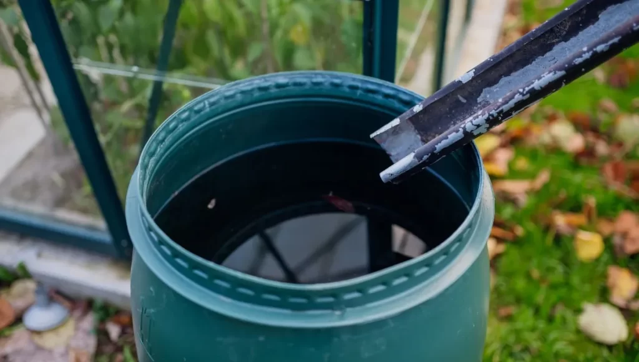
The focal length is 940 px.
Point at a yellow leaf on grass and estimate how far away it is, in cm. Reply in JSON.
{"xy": [55, 336], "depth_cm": 178.4}
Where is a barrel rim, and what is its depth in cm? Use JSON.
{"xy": [280, 289], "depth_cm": 109.2}
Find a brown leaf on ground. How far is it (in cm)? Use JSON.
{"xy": [521, 186], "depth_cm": 192.3}
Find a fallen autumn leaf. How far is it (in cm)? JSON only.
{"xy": [603, 324], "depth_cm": 167.8}
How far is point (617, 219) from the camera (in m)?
1.844
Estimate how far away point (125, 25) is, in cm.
162.7
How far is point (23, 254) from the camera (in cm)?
188.7
